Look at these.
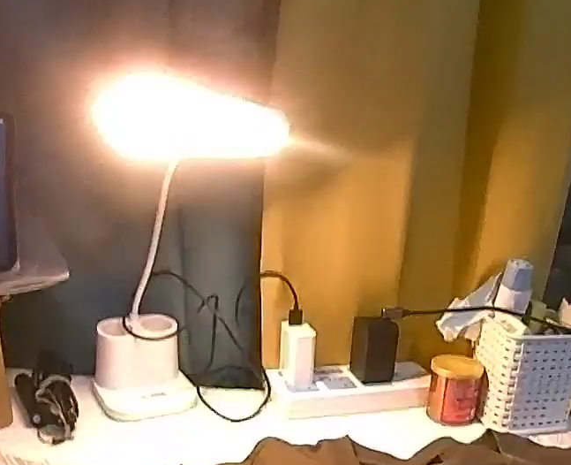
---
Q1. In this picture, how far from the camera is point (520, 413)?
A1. 49.1 centimetres from the camera.

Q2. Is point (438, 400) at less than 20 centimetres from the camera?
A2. No

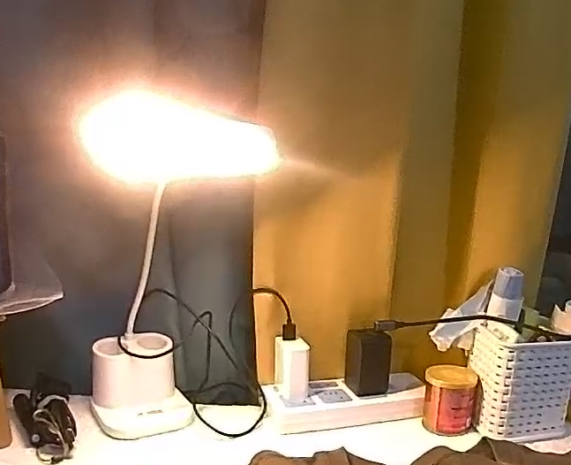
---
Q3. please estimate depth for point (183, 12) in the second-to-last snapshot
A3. It's roughly 47.7 centimetres from the lens.

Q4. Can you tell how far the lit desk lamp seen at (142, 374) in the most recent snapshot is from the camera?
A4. 54.0 centimetres from the camera.

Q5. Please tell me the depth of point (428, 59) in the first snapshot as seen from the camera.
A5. About 49.3 centimetres.

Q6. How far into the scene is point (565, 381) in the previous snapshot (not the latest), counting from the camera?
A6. It's 49.1 centimetres away.

